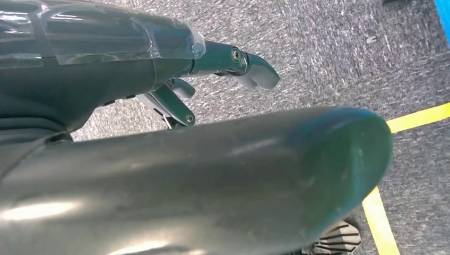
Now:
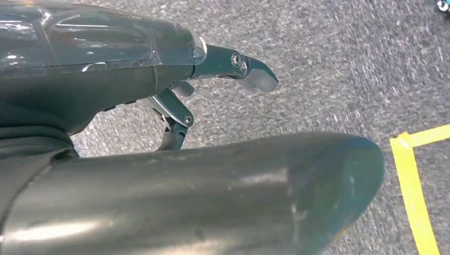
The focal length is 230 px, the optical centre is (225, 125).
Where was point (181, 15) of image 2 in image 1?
out of view
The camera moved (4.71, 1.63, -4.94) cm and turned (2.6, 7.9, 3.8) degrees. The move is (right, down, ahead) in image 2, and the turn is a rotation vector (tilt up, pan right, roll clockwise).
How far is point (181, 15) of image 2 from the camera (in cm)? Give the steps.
Match in image 1: out of view, so can't triangulate
Depth ≈ 50.1 cm
